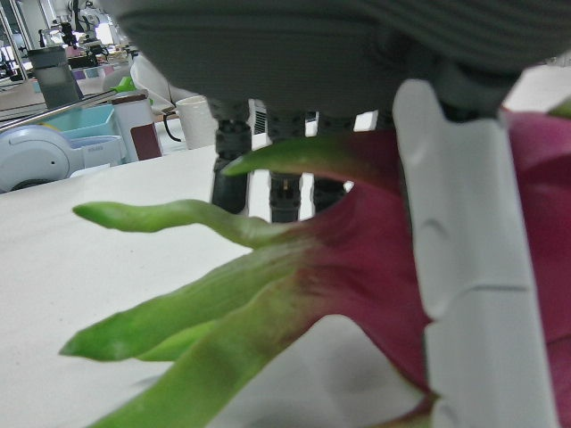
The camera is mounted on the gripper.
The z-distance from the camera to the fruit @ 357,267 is 4.4 inches.
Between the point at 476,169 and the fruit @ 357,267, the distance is 2.0 inches.
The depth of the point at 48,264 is 11.8 inches.
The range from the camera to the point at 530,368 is 2.5 inches.
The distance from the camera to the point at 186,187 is 15.9 inches.
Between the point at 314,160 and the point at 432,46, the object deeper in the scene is the point at 314,160.
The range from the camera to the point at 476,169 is 2.7 inches.
